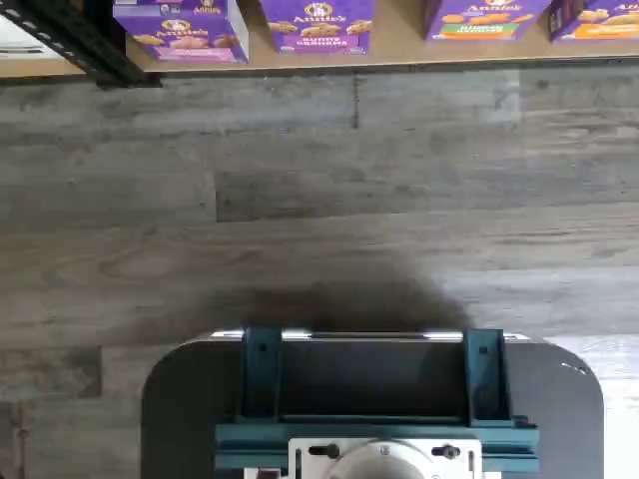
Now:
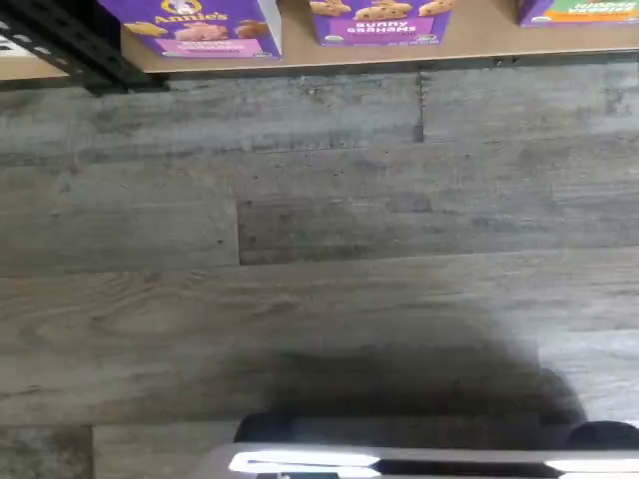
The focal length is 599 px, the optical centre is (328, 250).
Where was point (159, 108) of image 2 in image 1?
[154, 100]
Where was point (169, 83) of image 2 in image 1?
[162, 80]
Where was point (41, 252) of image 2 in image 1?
[60, 212]
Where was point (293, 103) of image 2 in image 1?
[258, 97]
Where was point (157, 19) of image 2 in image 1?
[157, 33]
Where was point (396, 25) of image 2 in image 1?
[332, 40]
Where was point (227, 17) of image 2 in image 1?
[208, 32]
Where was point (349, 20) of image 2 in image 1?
[297, 36]
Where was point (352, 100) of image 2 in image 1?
[304, 96]
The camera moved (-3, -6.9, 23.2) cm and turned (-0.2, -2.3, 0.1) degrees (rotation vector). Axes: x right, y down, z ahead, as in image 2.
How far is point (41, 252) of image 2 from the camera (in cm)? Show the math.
Same point in image 1: (60, 212)
Lens distortion: small
Without the rotation = (60, 212) rotated by (0.2, 2.3, -0.1) degrees = (88, 211)
Disparity in x = 88 - 41 = 47 px
Pixels from centre = 88 - 328 = -240 px
Depth = (focal length * move right - pixels from centre * move ahead) / disparity = (599 * (-3) - (-240) * 23.2) / 47 = (-1797 - (-5568)) / 47 = 3771 / 47 = 80.2 cm
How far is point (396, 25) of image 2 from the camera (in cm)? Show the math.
Same point in image 1: (332, 40)
Lens distortion: small
Without the rotation = (332, 40) rotated by (0.2, 2.3, -0.1) degrees = (356, 37)
Disparity in x = 356 - 396 = -40 px
Pixels from centre = 356 - 328 = 28 px
Depth = (focal length * move right - pixels from centre * move ahead) / disparity = (599 * (-3) - 28 * 23.2) / (-40) = (-1797 - 649.6) / (-40) = -2446.6 / (-40) = 61.2 cm
